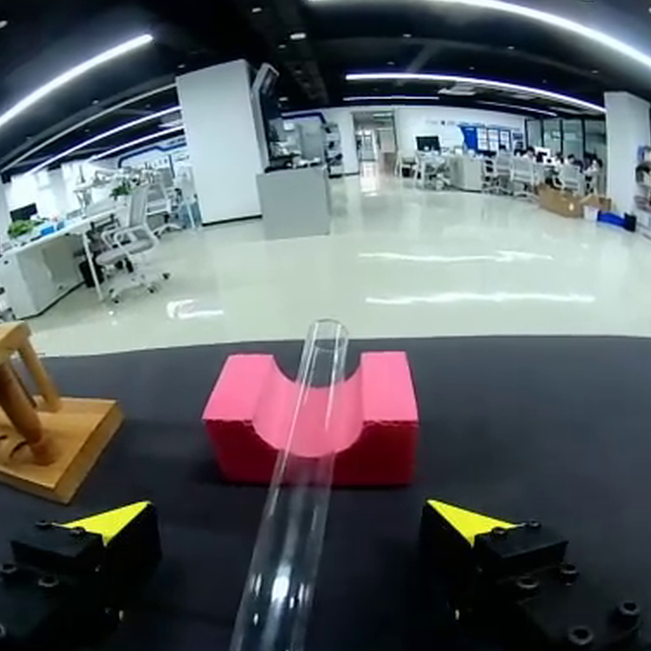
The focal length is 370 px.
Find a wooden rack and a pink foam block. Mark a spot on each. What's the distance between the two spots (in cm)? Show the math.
Wooden rack: at (38, 442), depth: about 14.6 cm
Pink foam block: at (246, 418), depth: about 13.4 cm
Gap in the image plane: about 11.1 cm
Depth gap = 14.6 - 13.4 = 1.2 cm
Distance = sqrt(gap in the image plane^2 + depth gap^2) = sqrt(11.1^2 + 1.2^2) = 11.2 cm
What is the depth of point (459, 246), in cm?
295.2
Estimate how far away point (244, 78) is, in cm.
353.6
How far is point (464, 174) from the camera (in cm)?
497.0
